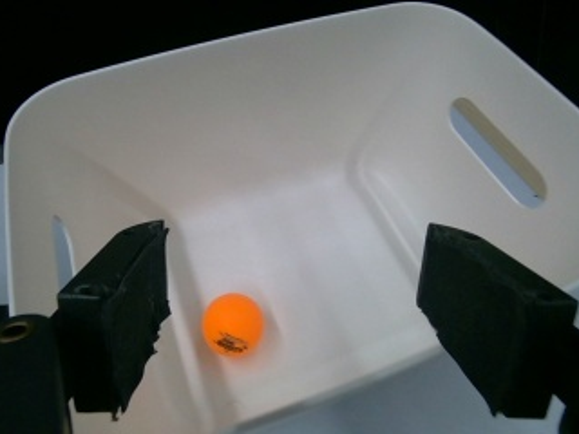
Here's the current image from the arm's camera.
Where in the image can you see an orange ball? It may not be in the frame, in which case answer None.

<234, 324>

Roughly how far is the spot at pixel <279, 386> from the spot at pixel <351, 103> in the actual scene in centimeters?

20.5 cm or so.

